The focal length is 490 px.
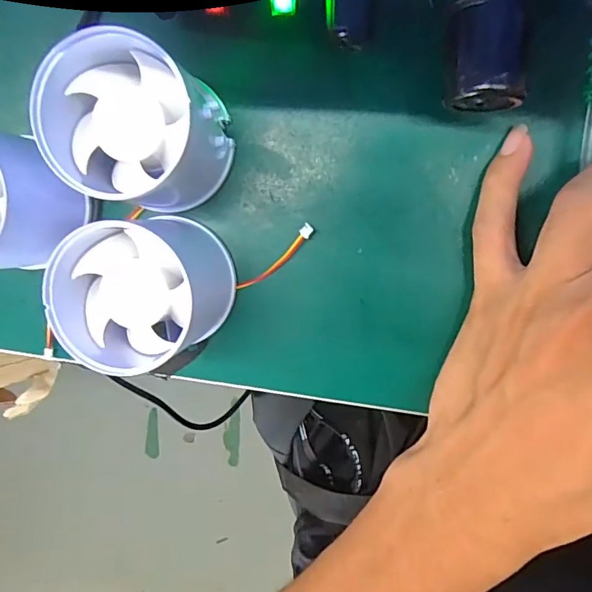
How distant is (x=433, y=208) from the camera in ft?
0.66

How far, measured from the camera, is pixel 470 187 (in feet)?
0.64

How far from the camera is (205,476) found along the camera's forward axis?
3.327 feet

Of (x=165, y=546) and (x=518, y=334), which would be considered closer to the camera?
(x=518, y=334)

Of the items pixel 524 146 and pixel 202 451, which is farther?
pixel 202 451

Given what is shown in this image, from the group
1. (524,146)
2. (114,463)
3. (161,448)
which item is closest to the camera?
(524,146)

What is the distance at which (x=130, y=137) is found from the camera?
0.17 meters

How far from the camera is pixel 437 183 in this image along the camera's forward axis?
198 millimetres

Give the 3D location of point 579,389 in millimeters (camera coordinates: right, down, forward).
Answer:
(88, 29, 152)

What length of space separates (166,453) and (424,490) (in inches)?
36.11

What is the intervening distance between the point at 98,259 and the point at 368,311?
0.11 meters

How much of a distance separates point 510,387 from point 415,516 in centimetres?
6.2

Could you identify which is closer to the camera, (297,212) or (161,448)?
(297,212)

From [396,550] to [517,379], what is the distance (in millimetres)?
81

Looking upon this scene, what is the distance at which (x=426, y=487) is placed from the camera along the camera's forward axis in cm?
18.7

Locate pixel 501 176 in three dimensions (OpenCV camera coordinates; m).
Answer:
(0.077, -0.045, 0.183)

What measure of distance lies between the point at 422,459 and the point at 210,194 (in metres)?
0.14

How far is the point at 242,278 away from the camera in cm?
21.0

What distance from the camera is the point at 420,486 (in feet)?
0.62

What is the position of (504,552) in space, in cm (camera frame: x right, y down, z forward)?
(7.3, 9.0, 17.2)

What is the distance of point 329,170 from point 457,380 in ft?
0.32

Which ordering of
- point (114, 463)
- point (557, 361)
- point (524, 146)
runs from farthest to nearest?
point (114, 463) → point (524, 146) → point (557, 361)

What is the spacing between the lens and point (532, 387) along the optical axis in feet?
0.54
